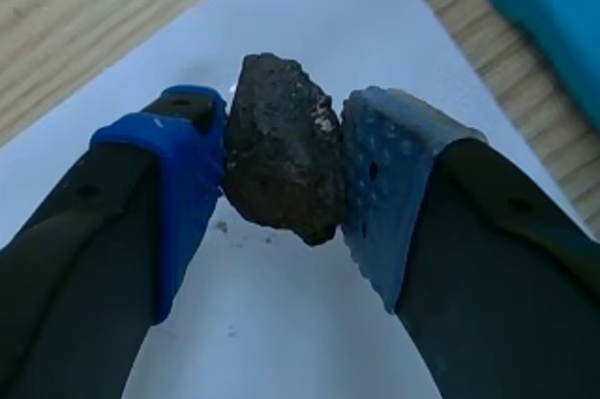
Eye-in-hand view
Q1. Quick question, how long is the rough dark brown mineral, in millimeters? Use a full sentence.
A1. The true length of the rough dark brown mineral, not its pixel size, is 34 mm.

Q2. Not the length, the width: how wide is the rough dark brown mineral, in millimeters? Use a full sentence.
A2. Width-wise, the rough dark brown mineral comes in at 22 mm.

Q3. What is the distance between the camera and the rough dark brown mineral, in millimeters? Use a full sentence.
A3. Measured from the camera, the rough dark brown mineral is 138 mm away.

